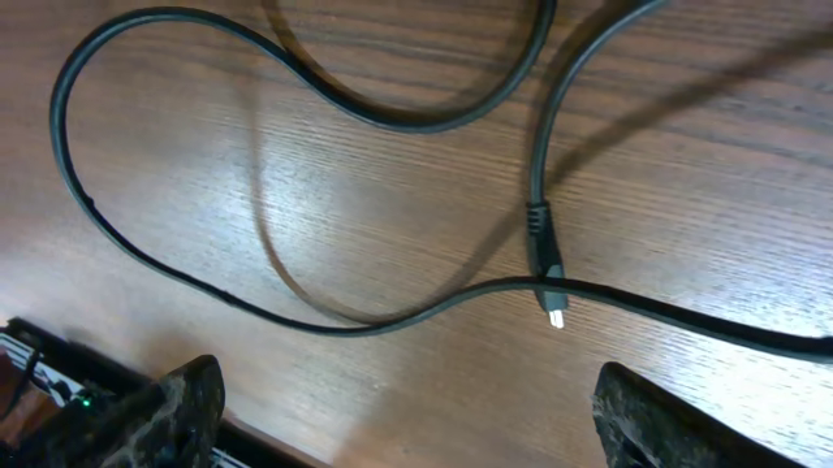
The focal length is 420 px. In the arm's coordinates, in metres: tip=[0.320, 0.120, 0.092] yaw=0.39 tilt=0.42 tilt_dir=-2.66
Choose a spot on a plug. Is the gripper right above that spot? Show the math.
Plug: pixel (542, 242)
Going straight down, the gripper lands at: (513, 214)
Offset right in the image ≈ 0.015 m
Offset up in the image ≈ -0.005 m
Image right, in the arm's axes = (cos(yaw), sin(yaw)) = (cos(0.39), sin(0.39)) = (0.925, 0.380)
Image up, in the arm's axes = (-sin(yaw), cos(yaw)) = (-0.380, 0.925)
Move = offset right × image right + offset up × image up = 0.015 × (0.925, 0.380) + (-0.005) × (-0.380, 0.925) = (0.016, 0.001) m
Goal = tip + move = (0.320, 0.120) + (0.016, 0.001) = (0.336, 0.121) m
Length of the move = √(0.016² + 0.001²) = 0.016 m
Lined up (within 0.02 m)? 0.016 < 0.02, so yes
